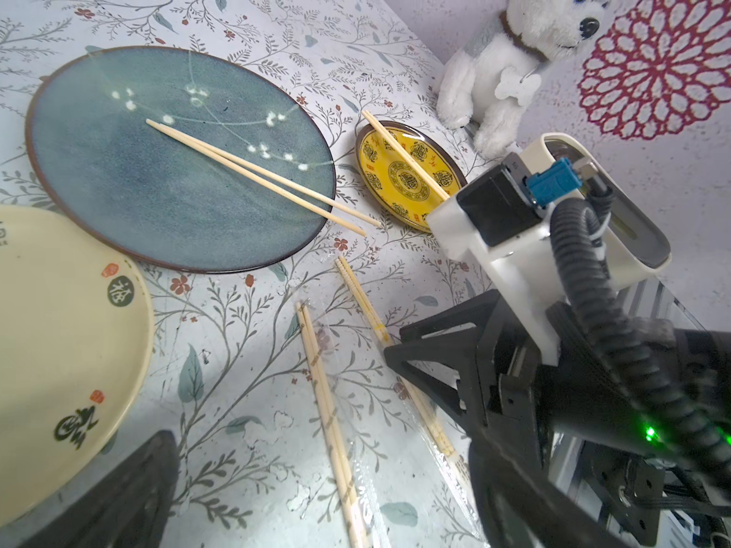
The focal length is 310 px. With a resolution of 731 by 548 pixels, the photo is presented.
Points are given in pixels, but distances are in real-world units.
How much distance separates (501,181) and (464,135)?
406 mm

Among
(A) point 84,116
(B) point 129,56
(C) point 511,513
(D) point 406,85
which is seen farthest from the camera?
(D) point 406,85

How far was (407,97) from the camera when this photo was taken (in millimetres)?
474

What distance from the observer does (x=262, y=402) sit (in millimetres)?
181

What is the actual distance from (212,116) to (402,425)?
275mm

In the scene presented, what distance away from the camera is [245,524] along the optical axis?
152 millimetres

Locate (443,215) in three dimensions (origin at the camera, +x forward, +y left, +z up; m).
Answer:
(0.154, -0.036, 0.027)

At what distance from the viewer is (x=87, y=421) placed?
0.136m

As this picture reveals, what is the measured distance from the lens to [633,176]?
52.7 centimetres

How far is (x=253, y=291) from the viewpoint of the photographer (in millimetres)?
209

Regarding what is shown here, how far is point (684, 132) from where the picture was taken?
0.476 m

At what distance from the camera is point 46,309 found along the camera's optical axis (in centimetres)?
14.5

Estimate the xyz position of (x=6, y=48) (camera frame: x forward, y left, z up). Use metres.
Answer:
(0.201, 0.273, 0.162)

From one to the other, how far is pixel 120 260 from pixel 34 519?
116 mm

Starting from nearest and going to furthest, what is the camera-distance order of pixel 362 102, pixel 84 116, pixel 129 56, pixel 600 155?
1. pixel 84 116
2. pixel 129 56
3. pixel 362 102
4. pixel 600 155

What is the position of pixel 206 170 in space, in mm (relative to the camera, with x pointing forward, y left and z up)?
(225, 124, 75)

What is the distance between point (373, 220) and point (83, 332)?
0.730 ft

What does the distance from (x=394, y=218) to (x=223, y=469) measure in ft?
0.822

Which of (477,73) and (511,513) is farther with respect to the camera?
(477,73)

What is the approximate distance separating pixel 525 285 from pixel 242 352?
161 millimetres

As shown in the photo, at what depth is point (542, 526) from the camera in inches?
2.70

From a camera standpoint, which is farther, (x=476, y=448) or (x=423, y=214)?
(x=423, y=214)

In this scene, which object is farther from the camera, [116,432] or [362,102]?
[362,102]
